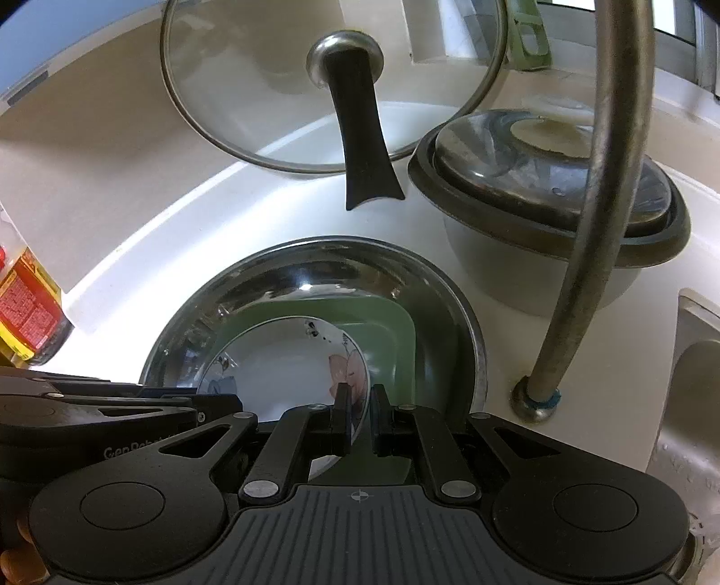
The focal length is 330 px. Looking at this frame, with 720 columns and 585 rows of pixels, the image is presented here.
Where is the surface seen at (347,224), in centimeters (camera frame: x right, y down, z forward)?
(-1.0, -8.3, 31.5)

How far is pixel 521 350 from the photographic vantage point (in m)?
0.19

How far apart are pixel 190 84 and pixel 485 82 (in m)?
0.31

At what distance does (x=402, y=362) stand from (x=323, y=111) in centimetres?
37.7

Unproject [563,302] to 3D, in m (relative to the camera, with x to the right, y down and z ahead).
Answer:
(0.076, -0.004, 0.108)

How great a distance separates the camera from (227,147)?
0.32 metres

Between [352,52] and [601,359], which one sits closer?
[601,359]

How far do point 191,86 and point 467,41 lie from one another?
35.9cm

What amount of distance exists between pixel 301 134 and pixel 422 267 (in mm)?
290

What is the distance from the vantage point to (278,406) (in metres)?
0.17

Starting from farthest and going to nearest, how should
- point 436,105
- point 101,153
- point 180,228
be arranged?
point 436,105
point 180,228
point 101,153

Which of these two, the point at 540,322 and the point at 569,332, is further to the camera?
the point at 540,322

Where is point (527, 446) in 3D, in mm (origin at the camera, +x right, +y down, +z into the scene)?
(42, 33, 72)

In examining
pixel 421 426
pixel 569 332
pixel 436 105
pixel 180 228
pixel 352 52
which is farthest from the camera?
pixel 436 105

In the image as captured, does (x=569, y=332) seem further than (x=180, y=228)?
No

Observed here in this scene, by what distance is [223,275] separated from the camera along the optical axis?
0.786 feet

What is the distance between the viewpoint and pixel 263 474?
0.06 m

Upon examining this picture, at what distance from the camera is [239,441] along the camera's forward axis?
0.08 meters

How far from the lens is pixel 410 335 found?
19.6 cm

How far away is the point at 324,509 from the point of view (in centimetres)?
5.1

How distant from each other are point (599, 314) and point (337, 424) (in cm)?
20.6

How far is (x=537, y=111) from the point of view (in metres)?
0.15

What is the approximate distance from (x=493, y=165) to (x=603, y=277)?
0.10m
